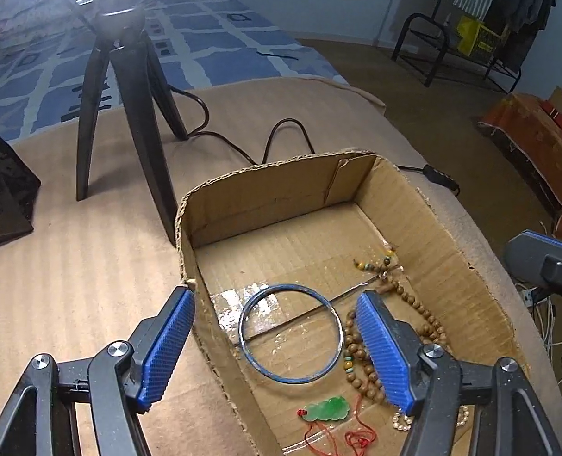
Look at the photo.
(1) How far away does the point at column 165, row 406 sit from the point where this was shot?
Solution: I'd say 14.8 cm.
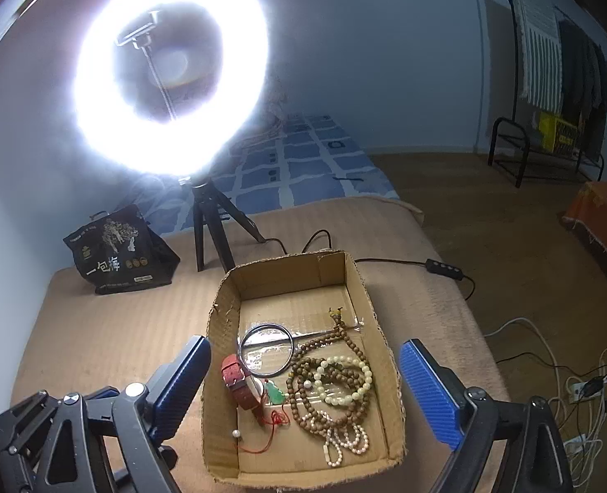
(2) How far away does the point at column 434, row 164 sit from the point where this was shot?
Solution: I'd say 141.2 cm.
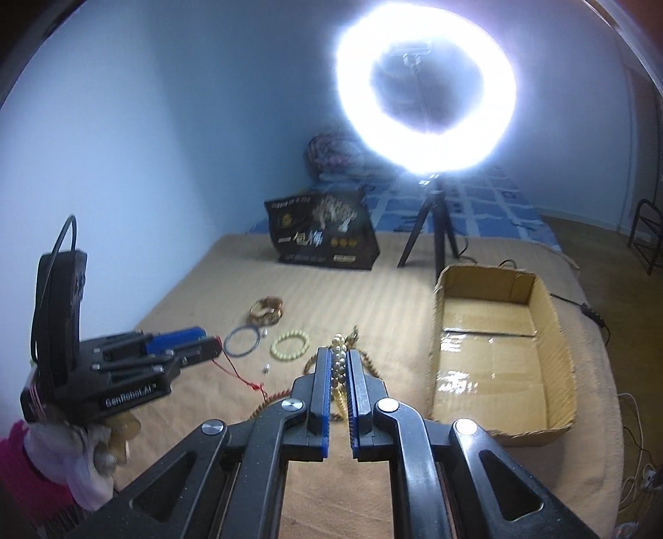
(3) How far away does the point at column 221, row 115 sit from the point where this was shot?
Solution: I'd say 66.5 cm.
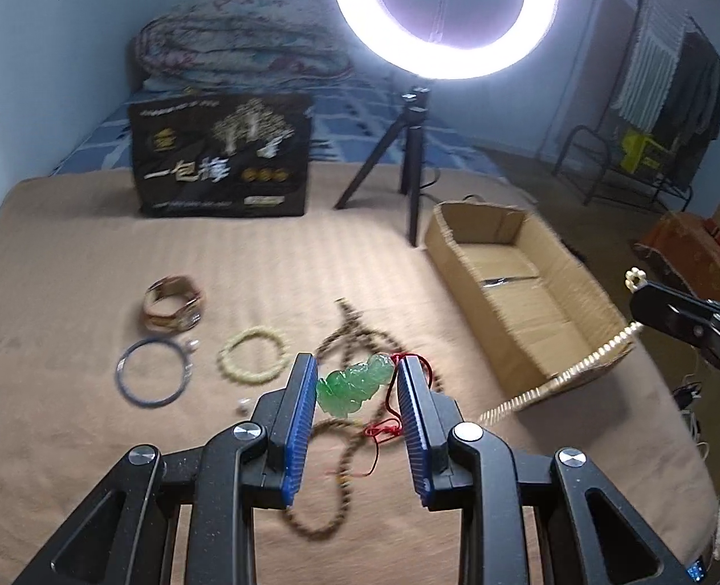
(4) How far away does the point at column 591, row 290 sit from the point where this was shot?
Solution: I'd say 37.3 cm.
